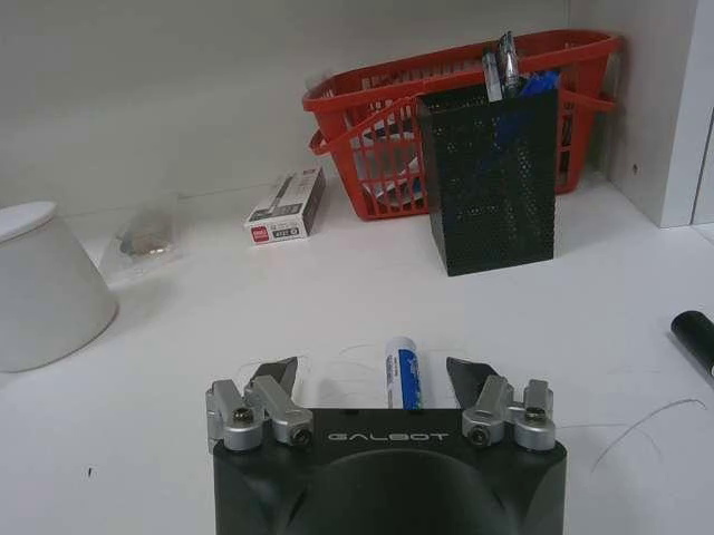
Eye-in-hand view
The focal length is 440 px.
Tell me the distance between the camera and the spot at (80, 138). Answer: 58.4 centimeters.
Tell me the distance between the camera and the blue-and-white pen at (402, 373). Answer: 20.7 centimeters.
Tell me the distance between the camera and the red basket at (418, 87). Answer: 31.7 centimeters.
